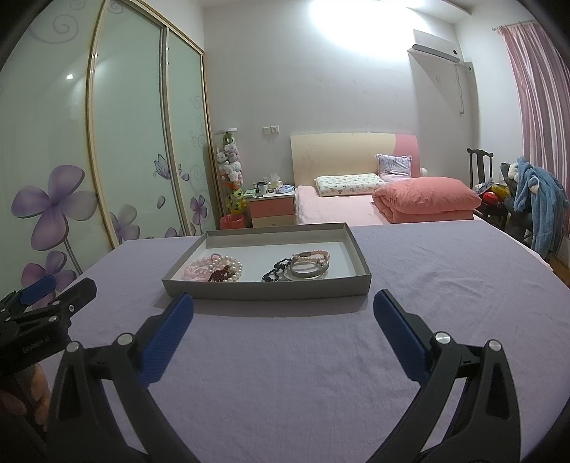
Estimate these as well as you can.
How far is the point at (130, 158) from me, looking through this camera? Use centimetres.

101.2 centimetres, roughly.

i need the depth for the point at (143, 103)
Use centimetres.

I'd say 103.9 centimetres.

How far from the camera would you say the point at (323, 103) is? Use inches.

79.1 inches.

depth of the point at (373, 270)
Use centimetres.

The point at (373, 270) sits about 34.5 centimetres away.

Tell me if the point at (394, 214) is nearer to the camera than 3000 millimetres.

Yes

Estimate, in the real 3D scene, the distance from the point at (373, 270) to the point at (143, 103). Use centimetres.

Best guess: 158.4 centimetres.

